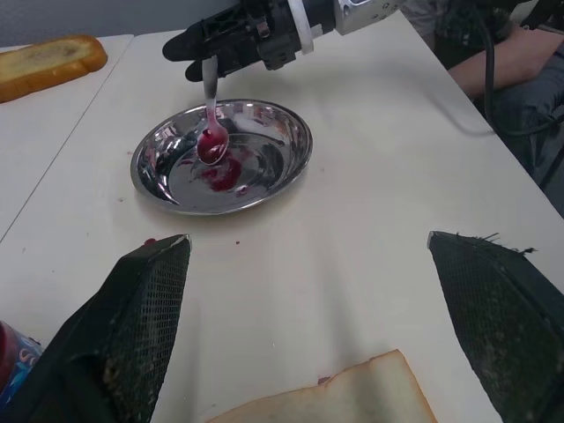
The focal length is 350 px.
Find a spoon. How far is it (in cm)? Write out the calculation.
Location: (214, 138)
Opposite edges: (213, 56), (213, 164)
Span in pixels = 164 - 56 = 108 px
Real span ≈ 8.9 cm
Depth = focal length · real span / span in pixels = 350 · 8.9 / 108 = 28.8 cm
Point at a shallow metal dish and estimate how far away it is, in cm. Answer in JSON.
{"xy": [270, 143], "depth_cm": 29.2}
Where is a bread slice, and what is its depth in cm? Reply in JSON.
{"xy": [379, 391], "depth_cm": 15.5}
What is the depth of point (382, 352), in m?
0.176
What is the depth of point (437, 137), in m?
0.290
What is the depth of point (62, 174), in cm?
31.5
